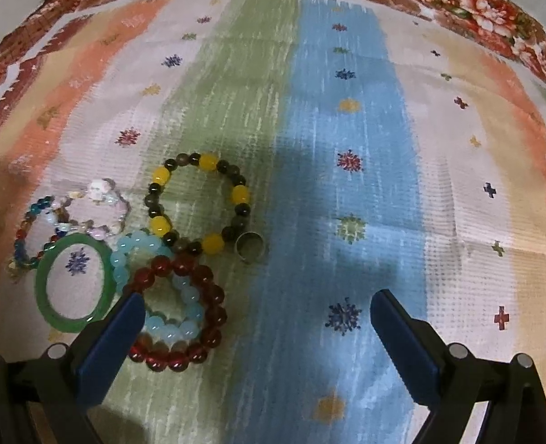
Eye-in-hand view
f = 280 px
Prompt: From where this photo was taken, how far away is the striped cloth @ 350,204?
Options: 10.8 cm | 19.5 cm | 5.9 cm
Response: 19.5 cm

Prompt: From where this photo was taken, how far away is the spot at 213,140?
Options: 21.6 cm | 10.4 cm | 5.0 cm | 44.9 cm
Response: 21.6 cm

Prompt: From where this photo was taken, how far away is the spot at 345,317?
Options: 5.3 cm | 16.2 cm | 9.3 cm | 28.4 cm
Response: 16.2 cm

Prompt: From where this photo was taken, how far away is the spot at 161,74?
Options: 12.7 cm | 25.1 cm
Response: 25.1 cm

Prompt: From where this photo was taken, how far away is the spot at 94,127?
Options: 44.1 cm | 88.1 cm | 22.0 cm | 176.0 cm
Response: 22.0 cm

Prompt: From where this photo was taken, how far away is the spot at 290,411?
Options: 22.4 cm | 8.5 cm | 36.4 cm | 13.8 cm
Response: 13.8 cm

